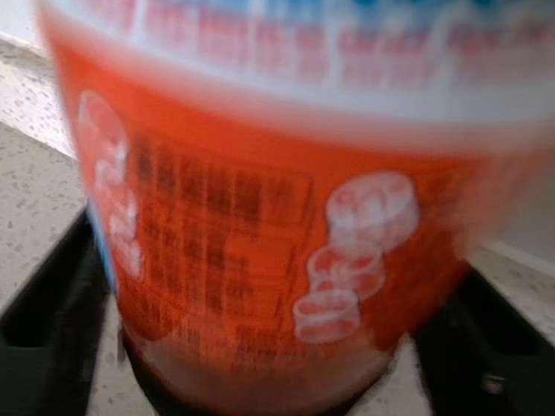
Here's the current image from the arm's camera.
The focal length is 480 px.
Input: Please tell me the depth of the spot at pixel x=50, y=109 as seen from the camera. [mm]
Output: 209mm.
Input: Checking: how far is the spot at pixel x=3, y=169 from the spot at pixel x=44, y=119, in mm?
Output: 32mm.
Input: the depth at the spot at pixel x=44, y=119, in mm?
Output: 215mm.
Input: The spot at pixel x=521, y=271 and the spot at pixel x=47, y=104: which is further from the camera?
Output: The spot at pixel x=47, y=104.
Input: Between the spot at pixel x=3, y=169 and the spot at pixel x=369, y=411, which is nearer the lens?
Output: The spot at pixel x=369, y=411.
